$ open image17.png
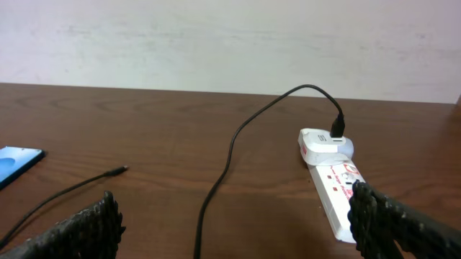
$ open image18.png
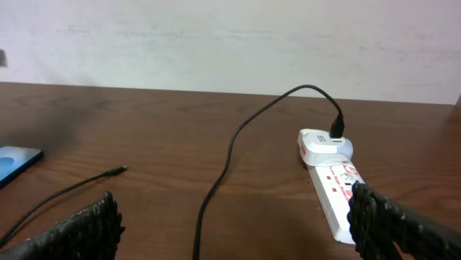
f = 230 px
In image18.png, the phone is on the left.
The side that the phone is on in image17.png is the left.
